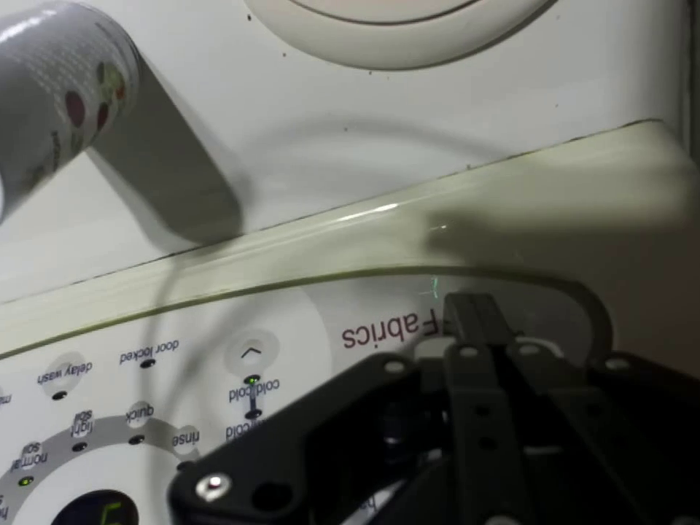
Question: checking depth order, the spot at pixel (618, 44) or the spot at pixel (661, 346) nearer the camera? Format: JSON
Answer: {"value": "spot at pixel (661, 346)"}

Question: Calculate the distance from the spot at pixel (618, 44) to the panel @ (298, 328). I need it in m. Format: JSON
Answer: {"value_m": 0.149}

Question: Now find how far the spot at pixel (661, 346) is from the spot at pixel (440, 225). I need it in m. Format: JSON
Answer: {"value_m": 0.082}

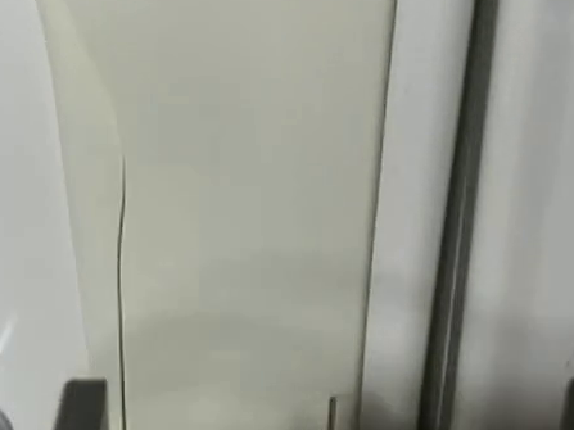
Question: Calculate the distance from the spot at pixel (388, 352) to the spot at pixel (370, 245). I need it in m. Format: JSON
Answer: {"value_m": 0.049}

Question: Now find how far the spot at pixel (548, 67) is from the spot at pixel (468, 231). I need it in m. Format: JSON
Answer: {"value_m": 0.070}

